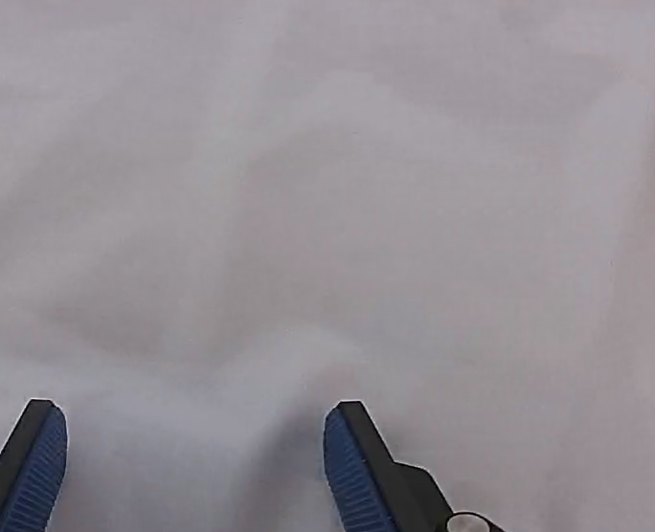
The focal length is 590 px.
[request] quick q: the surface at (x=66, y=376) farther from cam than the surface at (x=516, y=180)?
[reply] no
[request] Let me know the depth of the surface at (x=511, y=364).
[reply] 15.6 cm
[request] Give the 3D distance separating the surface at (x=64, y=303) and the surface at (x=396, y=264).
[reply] 9.4 cm
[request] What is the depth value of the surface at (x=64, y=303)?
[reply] 14.7 cm
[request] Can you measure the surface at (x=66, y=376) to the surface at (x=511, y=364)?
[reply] 11.9 cm
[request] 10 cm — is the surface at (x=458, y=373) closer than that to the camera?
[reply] no
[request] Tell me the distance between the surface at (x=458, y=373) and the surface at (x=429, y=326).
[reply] 1.5 cm
